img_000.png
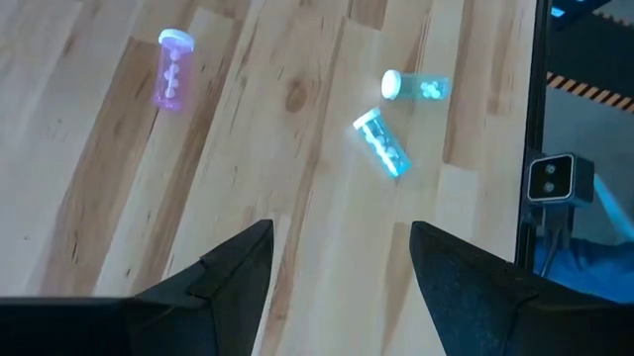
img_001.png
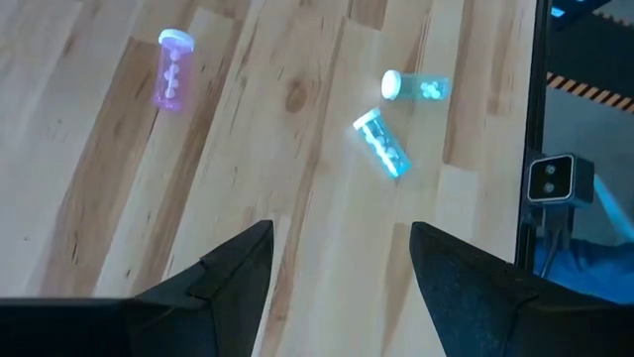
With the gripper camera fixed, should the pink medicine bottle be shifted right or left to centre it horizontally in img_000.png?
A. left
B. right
B. right

